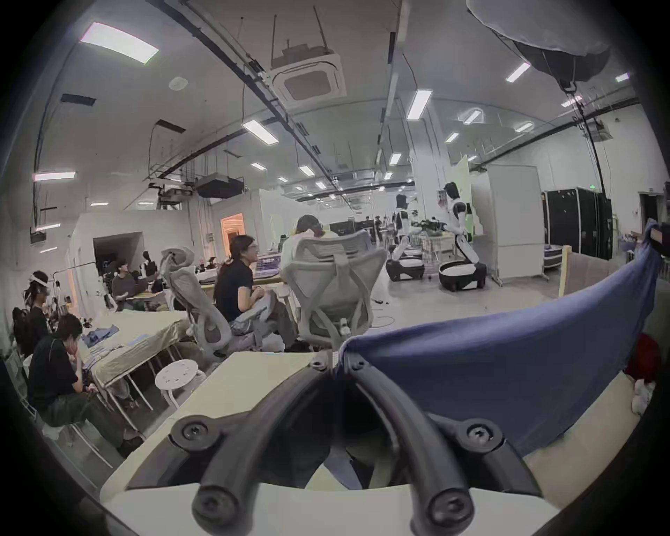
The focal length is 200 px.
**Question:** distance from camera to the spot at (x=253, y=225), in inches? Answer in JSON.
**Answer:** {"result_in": 251.0}

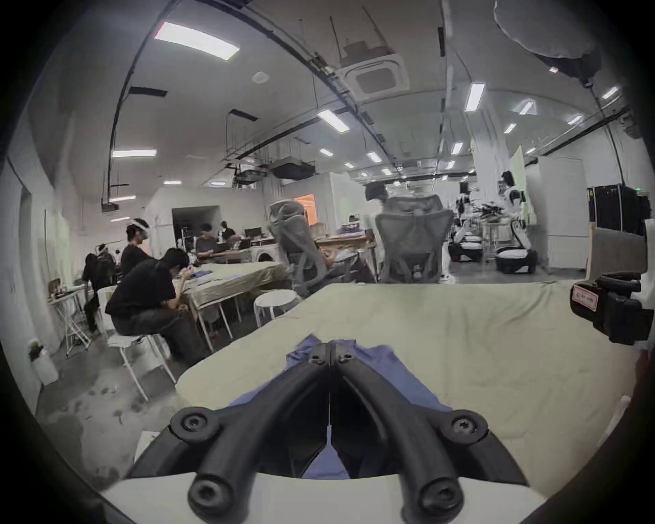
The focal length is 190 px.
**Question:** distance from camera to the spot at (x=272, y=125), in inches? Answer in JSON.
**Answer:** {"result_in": 211.6}

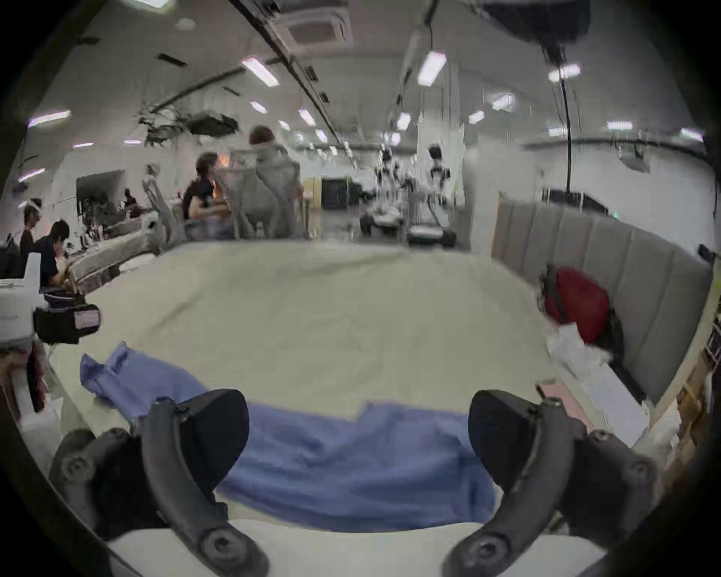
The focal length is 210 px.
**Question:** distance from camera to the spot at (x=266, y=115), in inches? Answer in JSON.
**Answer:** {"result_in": 213.1}

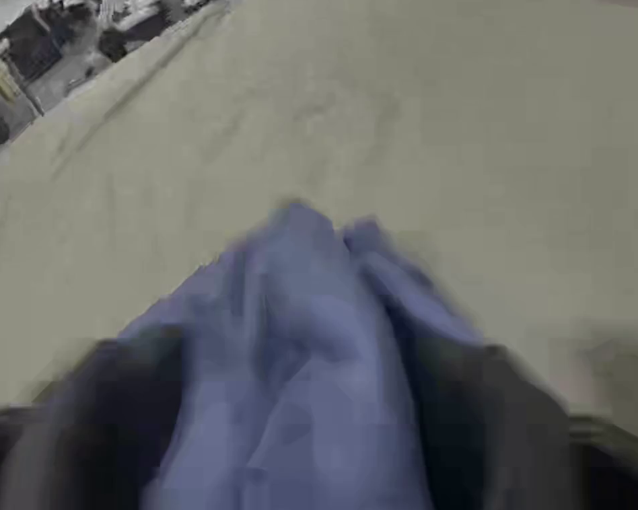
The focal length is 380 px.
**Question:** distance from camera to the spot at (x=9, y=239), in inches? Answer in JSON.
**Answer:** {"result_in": 14.7}

